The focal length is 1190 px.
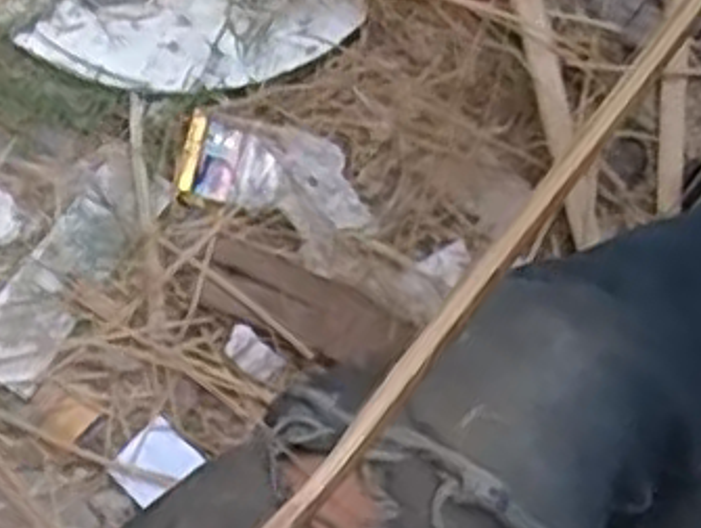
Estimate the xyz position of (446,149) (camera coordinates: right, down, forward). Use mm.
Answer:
(69, -83, 879)

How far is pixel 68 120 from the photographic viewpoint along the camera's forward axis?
889 mm

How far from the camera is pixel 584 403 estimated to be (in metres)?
0.520

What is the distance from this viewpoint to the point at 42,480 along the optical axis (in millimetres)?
792

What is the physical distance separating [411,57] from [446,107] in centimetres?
6.1

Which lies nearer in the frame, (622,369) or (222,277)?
(622,369)

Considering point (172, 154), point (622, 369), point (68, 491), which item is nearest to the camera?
point (622, 369)

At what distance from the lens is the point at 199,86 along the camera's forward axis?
89.8 centimetres

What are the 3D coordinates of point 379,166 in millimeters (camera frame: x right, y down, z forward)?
(21, -74, 906)

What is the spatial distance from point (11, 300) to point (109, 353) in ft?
0.281

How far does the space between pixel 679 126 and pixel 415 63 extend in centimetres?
20.1

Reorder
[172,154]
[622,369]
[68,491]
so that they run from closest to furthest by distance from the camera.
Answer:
[622,369] < [68,491] < [172,154]

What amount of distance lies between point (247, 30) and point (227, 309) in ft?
0.753

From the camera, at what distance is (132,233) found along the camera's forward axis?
2.794 ft

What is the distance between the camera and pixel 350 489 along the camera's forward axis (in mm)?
480

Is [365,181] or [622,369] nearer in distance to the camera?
[622,369]

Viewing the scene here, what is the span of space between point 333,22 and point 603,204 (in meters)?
0.247

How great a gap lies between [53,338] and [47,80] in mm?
210

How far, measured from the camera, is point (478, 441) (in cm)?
50.0

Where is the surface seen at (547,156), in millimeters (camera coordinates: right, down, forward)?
(144, -80, 903)

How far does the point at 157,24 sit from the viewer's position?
3.050 feet

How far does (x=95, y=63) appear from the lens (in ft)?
2.985
